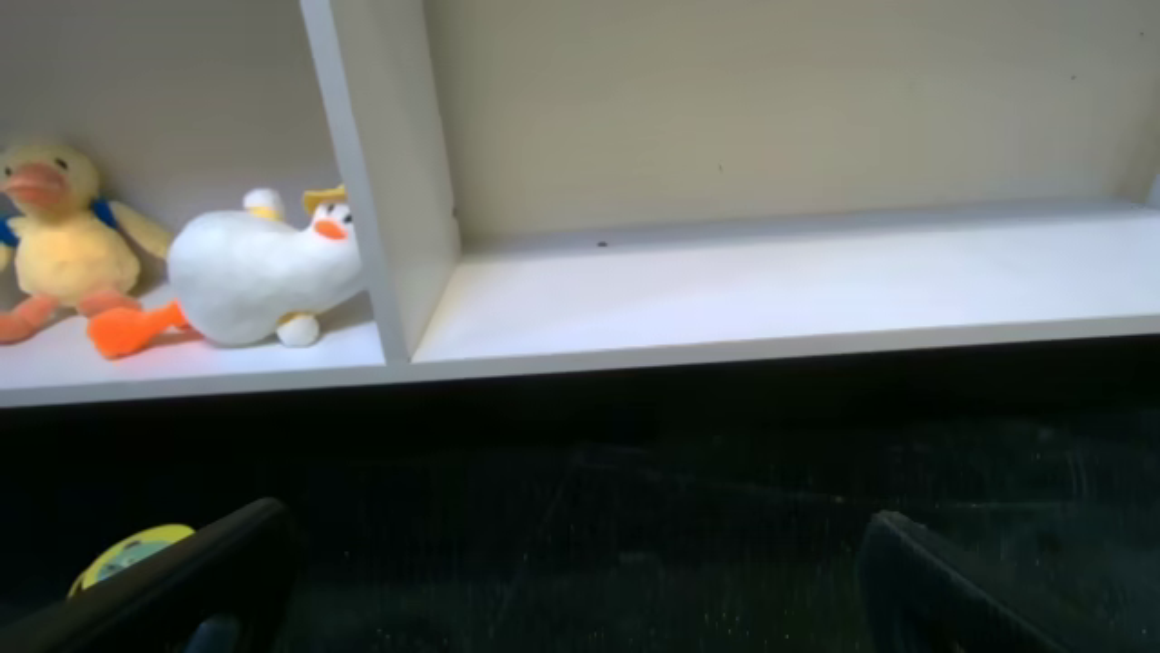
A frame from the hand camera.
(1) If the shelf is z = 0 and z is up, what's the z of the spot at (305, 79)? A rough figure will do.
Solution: about 13 centimetres
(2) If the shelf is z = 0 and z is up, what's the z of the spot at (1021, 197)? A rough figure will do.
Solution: about 0 centimetres
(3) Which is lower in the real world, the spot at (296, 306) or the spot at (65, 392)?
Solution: the spot at (65, 392)
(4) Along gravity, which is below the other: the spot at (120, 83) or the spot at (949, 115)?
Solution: the spot at (949, 115)
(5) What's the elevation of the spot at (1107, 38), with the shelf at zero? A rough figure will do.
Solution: about 11 centimetres
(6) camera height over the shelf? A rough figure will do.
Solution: about 16 centimetres
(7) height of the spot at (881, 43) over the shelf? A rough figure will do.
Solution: about 12 centimetres
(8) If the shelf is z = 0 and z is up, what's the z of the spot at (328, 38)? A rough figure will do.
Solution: about 16 centimetres
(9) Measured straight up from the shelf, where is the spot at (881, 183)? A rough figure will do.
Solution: about 2 centimetres
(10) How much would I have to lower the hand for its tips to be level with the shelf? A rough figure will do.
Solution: about 9 centimetres
